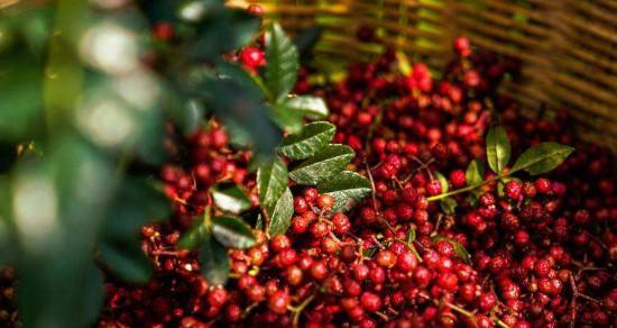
[request] In this image, is the leaf sprig near x=274, y=167 narrower than 0.09 m? (Y/N)
[reply] Y.
[request] The green stem near x=467, y=188 — how wide is it in reality?
[reply] 0.001 m.
[request] open gripper how much for the green leaf near x=281, y=63?
[reply] 0.008 m.
